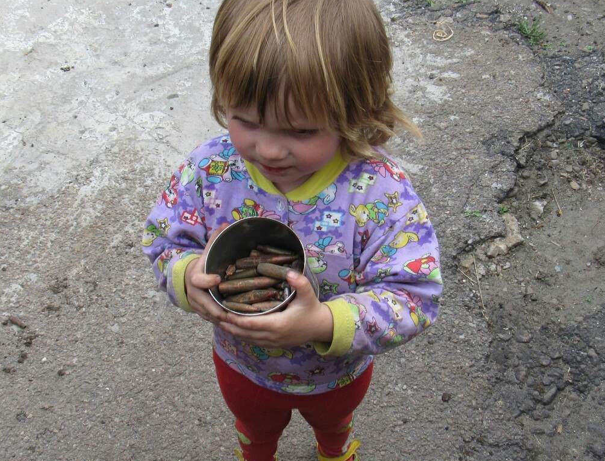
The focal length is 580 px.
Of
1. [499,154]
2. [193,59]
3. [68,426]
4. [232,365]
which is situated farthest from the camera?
[193,59]

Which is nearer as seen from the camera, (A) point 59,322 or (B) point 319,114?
(B) point 319,114

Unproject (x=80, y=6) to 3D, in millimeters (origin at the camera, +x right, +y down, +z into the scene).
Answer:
(-1543, -1553, 4038)

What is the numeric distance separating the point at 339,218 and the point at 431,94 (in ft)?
7.64

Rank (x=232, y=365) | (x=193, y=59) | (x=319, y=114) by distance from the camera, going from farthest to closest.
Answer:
1. (x=193, y=59)
2. (x=232, y=365)
3. (x=319, y=114)

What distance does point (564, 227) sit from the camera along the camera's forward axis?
2.89 m

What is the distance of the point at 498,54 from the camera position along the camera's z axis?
370cm

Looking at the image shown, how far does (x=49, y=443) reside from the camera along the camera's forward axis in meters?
2.20

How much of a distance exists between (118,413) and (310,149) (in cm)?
156

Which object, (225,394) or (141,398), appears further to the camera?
(141,398)

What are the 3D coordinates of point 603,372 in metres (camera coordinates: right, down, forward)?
(1.23, 0.58, 2.36)

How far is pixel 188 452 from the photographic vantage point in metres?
2.21

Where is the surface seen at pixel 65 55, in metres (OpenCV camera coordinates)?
(-1.52, -1.12, 3.72)

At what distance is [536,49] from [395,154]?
51.0 inches

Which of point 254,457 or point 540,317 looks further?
point 540,317

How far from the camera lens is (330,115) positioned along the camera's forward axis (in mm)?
1260

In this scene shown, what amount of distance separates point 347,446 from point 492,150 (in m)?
1.84

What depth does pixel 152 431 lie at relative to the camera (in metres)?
2.25

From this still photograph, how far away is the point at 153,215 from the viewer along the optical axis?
1.51 metres

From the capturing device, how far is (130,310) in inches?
102

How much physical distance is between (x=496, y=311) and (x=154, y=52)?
2.67m

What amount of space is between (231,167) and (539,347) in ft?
5.49

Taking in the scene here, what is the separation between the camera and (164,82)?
3600 mm
